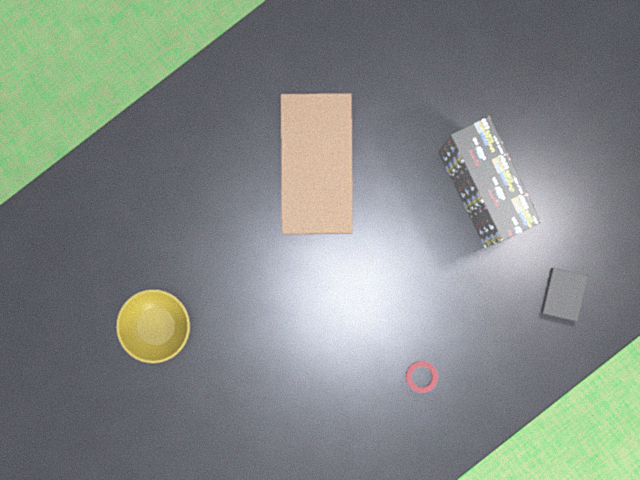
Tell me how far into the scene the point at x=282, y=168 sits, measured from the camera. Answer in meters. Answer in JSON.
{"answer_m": 2.1}

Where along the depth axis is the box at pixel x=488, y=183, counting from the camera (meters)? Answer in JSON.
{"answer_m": 1.9}

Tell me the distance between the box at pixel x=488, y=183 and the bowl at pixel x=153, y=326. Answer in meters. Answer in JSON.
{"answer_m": 0.6}

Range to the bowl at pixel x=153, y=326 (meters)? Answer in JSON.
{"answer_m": 2.1}

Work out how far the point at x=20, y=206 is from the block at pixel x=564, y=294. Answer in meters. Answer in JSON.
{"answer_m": 0.8}

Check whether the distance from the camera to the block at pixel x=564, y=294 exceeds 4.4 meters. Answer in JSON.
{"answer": false}

